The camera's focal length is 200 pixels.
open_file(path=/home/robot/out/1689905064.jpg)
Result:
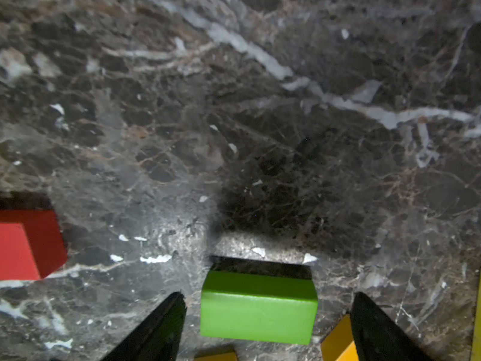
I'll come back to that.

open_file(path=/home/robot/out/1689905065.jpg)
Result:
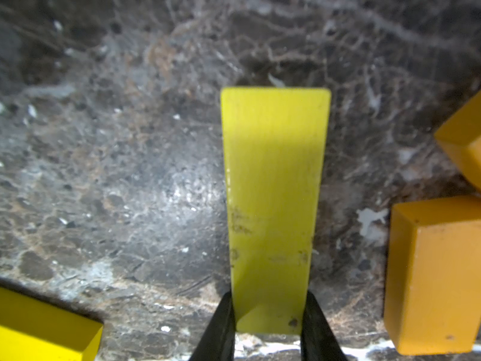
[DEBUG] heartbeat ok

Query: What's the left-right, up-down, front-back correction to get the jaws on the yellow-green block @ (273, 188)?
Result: Your fingertips get to the yellow-green block @ (273, 188) if you move the hand 0 in right, 2 in up and 0 in back.
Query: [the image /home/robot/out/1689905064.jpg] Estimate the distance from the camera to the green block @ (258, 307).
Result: The camera is separated from the green block @ (258, 307) by 4 in.
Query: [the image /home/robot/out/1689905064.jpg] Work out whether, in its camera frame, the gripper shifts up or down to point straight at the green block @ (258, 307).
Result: Judging by the wrist camera, the tool tip reaches alignment with the green block @ (258, 307) by moving down.
